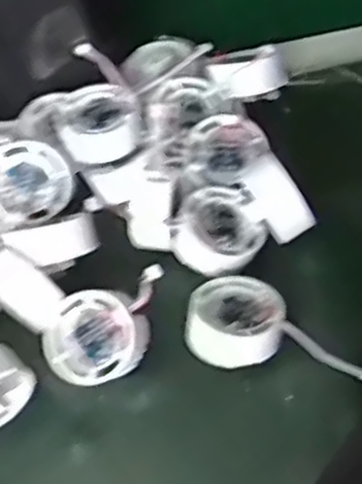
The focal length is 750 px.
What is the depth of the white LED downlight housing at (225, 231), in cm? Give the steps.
Opposite edges: (171, 231), (268, 231)
Actual size ≈ 6.1 cm
Apparent size = 268 − 171 = 97 px
Distance = focal length × actual size ÷ apparent size = 750 × 6.1 ÷ 97 = 47.2 cm
